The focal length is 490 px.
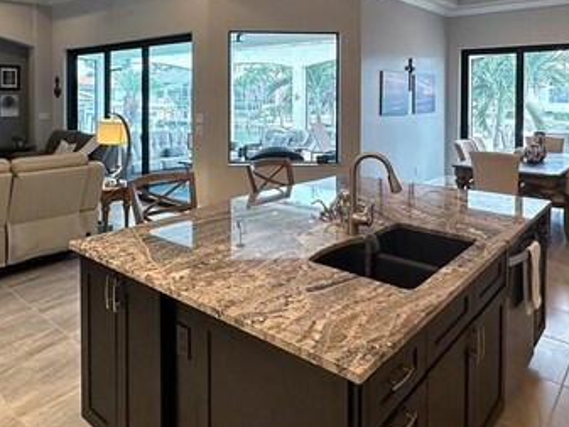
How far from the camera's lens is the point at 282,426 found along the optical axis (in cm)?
144

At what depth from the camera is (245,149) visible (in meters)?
5.65

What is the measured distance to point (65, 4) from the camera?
24.3ft

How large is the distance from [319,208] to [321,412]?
1.48 meters

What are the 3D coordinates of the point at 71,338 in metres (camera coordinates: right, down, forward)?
(-1.34, 0.76, 3.17)

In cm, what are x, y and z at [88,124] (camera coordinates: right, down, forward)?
(-318, -147, 774)

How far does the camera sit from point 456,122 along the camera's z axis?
8358mm

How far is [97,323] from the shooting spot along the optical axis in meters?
2.06

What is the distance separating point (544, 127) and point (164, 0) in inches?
232

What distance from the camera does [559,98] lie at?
24.2ft

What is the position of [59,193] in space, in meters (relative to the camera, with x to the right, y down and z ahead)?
(-1.91, -0.19, 4.14)

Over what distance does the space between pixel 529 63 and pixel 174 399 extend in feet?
25.4

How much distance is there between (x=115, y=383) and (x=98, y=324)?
0.24 m

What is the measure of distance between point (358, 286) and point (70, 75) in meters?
7.56

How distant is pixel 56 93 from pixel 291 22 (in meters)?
4.62

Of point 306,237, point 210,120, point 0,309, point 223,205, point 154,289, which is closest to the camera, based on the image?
point 154,289

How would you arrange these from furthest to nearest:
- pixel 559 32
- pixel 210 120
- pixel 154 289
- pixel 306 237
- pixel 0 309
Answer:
pixel 559 32
pixel 210 120
pixel 0 309
pixel 306 237
pixel 154 289

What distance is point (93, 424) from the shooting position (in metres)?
2.19

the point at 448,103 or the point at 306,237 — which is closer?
the point at 306,237

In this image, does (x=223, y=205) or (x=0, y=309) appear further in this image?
(x=0, y=309)

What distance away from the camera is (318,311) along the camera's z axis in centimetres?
148

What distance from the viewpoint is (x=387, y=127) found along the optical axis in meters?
6.54

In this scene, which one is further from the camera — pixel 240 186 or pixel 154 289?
pixel 240 186
